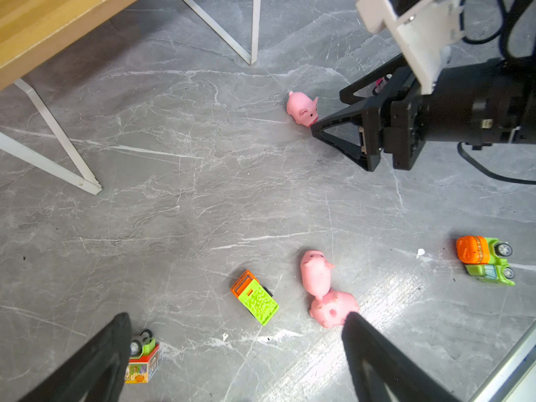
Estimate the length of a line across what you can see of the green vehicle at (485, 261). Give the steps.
True size: about 4.5 cm
Edge pixels: (483, 281), (488, 238)
Size in the image = sqrt((488 - 483)^2 + (281 - 238)^2) = 43 px
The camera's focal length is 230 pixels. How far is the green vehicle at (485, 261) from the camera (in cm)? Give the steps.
Depth = focal length * true size / size in the image = 230 * 4.5 / 43 = 24.1 cm
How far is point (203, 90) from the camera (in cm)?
33.7
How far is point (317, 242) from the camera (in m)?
0.276
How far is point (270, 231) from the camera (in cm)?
28.1
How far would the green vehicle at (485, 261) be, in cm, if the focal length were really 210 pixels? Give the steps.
Depth = focal length * true size / size in the image = 210 * 4.5 / 43 = 22.0 cm
